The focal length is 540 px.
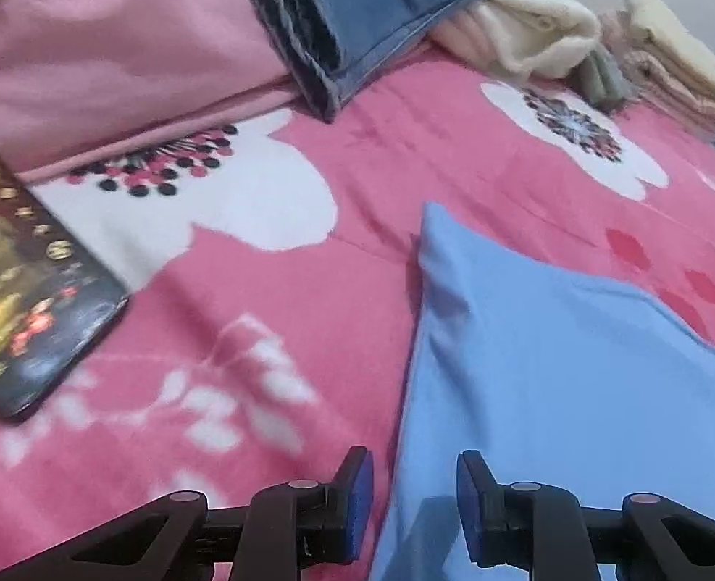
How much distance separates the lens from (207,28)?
260mm

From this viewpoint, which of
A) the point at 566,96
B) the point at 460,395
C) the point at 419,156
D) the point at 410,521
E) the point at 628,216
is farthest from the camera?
the point at 566,96

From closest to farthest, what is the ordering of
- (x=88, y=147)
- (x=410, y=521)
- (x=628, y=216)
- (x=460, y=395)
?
(x=410, y=521), (x=460, y=395), (x=88, y=147), (x=628, y=216)

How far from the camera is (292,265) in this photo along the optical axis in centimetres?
24.0

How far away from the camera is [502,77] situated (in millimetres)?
547

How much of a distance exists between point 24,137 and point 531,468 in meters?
0.268

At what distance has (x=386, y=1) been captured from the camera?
0.390 meters

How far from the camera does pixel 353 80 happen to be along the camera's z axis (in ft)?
1.183

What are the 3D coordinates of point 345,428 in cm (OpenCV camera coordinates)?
(-0.4, 4.8, 18.5)

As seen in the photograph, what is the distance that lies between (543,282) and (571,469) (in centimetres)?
11.6

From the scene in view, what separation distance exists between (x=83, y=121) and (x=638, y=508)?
267 millimetres

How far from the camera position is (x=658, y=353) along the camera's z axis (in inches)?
11.38

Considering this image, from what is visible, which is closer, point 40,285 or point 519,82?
point 40,285

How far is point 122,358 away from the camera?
0.183 m

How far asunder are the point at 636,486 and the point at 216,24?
315mm

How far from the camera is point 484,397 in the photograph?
0.203 meters

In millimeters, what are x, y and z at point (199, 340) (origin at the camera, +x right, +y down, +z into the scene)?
(-59, 18, 195)

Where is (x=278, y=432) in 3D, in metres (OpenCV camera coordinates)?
(-0.027, 0.047, 0.176)

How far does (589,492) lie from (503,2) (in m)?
0.475

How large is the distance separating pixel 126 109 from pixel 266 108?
0.101 m

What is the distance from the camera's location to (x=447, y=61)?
0.522 m

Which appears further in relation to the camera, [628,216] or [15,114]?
[628,216]

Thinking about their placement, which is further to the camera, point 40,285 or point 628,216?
point 628,216
